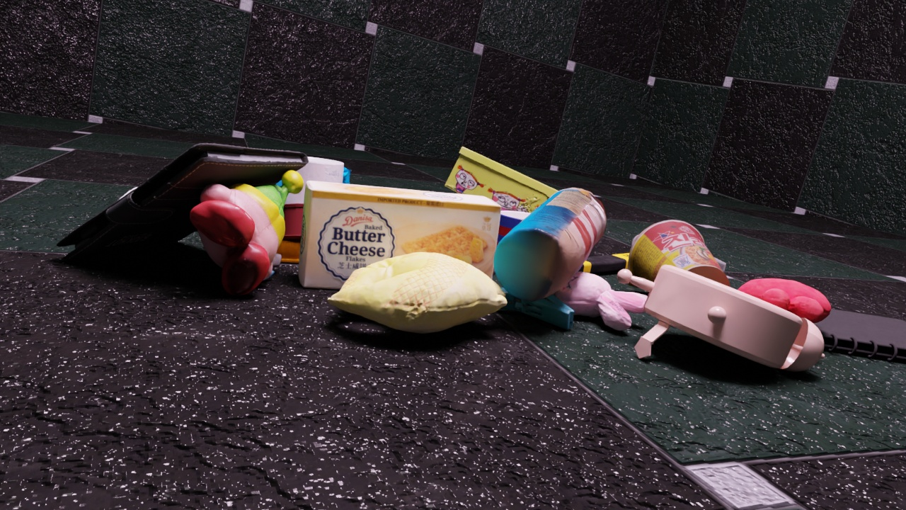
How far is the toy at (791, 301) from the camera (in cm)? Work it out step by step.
Opposite edges: (750, 280), (829, 314)
Real size ≈ 9.2 cm
Apparent size = √((829 − 750)² + (314 − 280)²) = 86 px
Focal length ≈ 650 px
Depth = focal length × real size ÷ apparent size = 650 × 9.2 ÷ 86 = 69.5 cm
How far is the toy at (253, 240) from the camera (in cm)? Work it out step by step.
Opposite edges: (246, 183), (246, 295)
Real size ≈ 10.9 cm
Apparent size = 295 − 183 = 112 px
Depth = focal length × real size ÷ apparent size = 650 × 10.9 ÷ 112 = 63.3 cm
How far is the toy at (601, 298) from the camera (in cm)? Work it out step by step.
Opposite edges: (569, 281), (643, 312)
Real size ≈ 8.4 cm
Apparent size = √((643 − 569)² + (312 − 281)²) = 80 px
Depth = focal length × real size ÷ apparent size = 650 × 8.4 ÷ 80 = 68.2 cm
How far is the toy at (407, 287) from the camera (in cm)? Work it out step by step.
Opposite edges: (327, 299), (506, 299)
Real size ≈ 16.4 cm
Apparent size = 506 − 327 = 179 px
Depth = focal length × real size ÷ apparent size = 650 × 16.4 ÷ 179 = 59.6 cm
